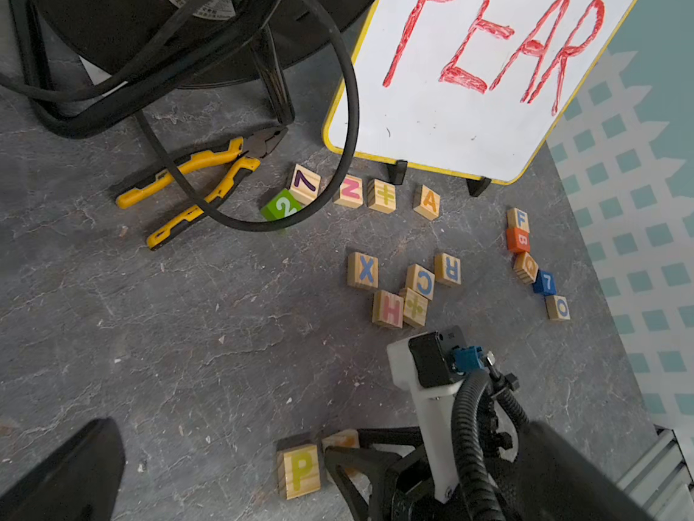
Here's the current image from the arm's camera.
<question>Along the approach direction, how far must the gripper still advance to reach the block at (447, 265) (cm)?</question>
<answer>33.8 cm.</answer>
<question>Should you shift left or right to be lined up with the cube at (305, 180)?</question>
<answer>Confirmed: left.</answer>
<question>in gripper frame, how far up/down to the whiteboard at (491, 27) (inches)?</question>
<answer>Shift 2.3 in up.</answer>
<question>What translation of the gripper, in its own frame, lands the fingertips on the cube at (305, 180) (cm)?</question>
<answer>Move 1.1 cm left, 6.8 cm down and 31.7 cm forward.</answer>
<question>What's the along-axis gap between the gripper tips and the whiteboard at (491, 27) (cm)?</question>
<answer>It's 39.2 cm.</answer>
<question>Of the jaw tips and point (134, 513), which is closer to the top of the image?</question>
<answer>The jaw tips are closer to the top edge than point (134, 513).</answer>
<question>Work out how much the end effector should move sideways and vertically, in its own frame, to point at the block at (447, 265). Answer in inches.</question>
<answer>Shift 6.0 in right and 7.0 in down.</answer>
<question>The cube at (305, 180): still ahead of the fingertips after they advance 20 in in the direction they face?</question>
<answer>No.</answer>
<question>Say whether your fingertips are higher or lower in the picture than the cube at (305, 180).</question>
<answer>The fingertips are lower in the picture.</answer>
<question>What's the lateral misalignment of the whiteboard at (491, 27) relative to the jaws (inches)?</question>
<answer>7.1 in right, approximately.</answer>
